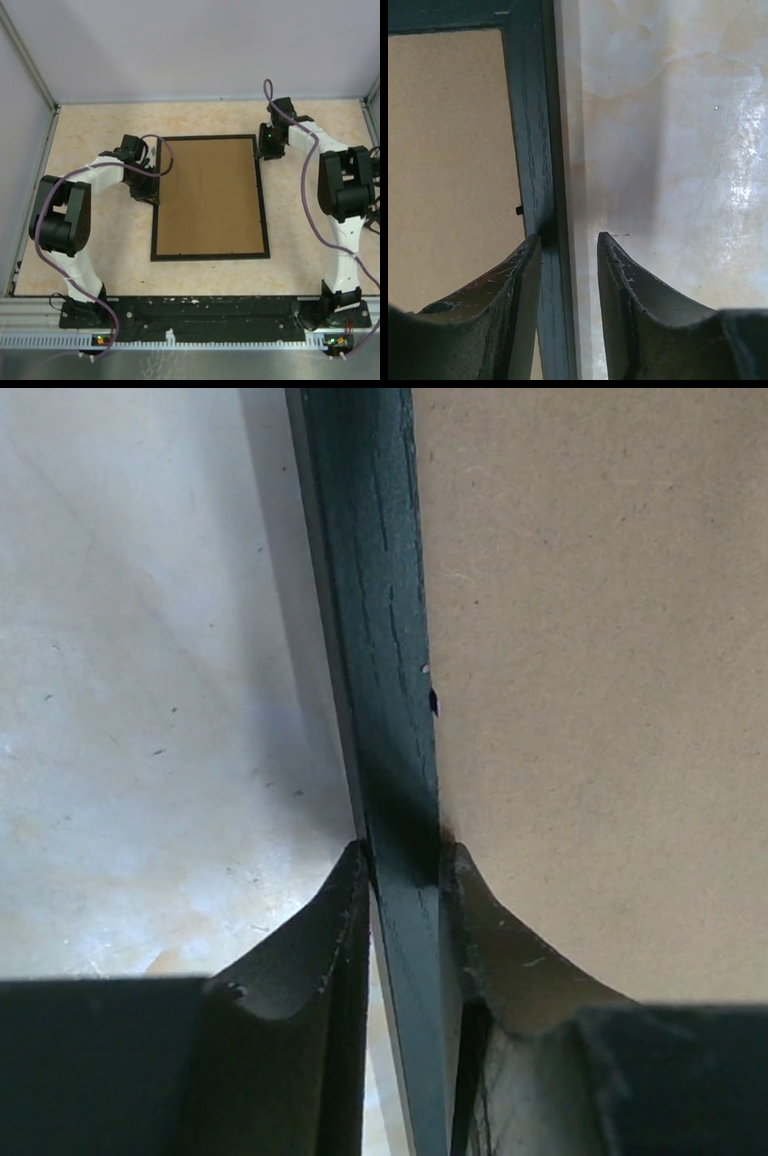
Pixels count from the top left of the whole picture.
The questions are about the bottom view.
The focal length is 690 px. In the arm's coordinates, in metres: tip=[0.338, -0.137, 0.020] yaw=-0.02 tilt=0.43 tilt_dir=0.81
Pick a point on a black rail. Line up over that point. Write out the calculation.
Black rail: at (365, 580)
Spot straight below the gripper: (406, 861)
Error right in the image ≈ -0.008 m
Error up in the image ≈ 0.062 m
Image right, in the arm's axes = (cos(yaw), sin(yaw)) = (cos(-0.02), sin(-0.02)) = (1.000, -0.020)
Image up, in the arm's axes = (-sin(yaw), cos(yaw)) = (0.020, 1.000)
Move = error right × image right + error up × image up = -0.008 × (1.000, -0.020) + 0.062 × (0.020, 1.000) = (-0.007, 0.062) m
Goal = tip + move = (0.338, -0.137) + (-0.007, 0.062) = (0.331, -0.075) m
Distance to move = √((-0.007)² + 0.062²) = 0.062 m
Lined up before moving (within 0.02 m)? 0.062 ≥ 0.02, so no
